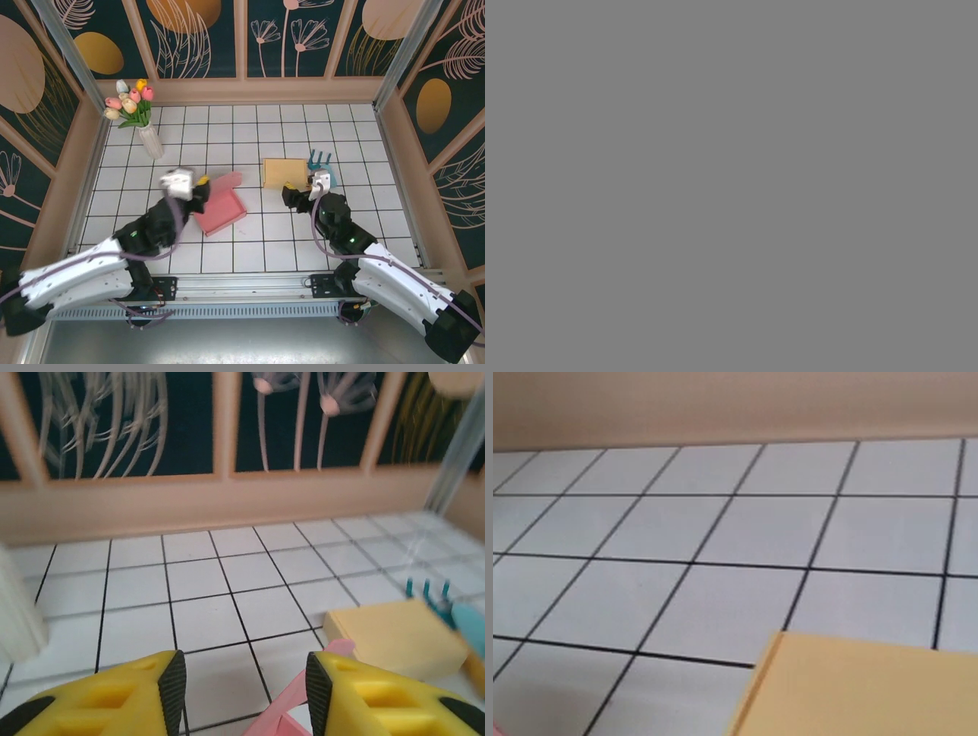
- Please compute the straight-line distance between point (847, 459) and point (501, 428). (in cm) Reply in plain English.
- Straight-line distance, point (847, 459) to point (501, 428): 48.4 centimetres.
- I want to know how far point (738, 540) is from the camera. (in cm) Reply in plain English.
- Relative to the camera, point (738, 540) sits at a depth of 48.2 centimetres.
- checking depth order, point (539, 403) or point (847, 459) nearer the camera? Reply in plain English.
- Looking at point (539, 403) and point (847, 459), what sits nearer the lens is point (847, 459).
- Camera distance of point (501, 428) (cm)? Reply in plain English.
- Point (501, 428) appears at a camera distance of 78.8 centimetres.
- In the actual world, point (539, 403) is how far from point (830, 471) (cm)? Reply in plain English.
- Measured in 3D, the distance from point (539, 403) to point (830, 471) is 40.1 centimetres.
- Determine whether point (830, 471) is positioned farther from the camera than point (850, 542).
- Yes
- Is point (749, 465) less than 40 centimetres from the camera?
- No
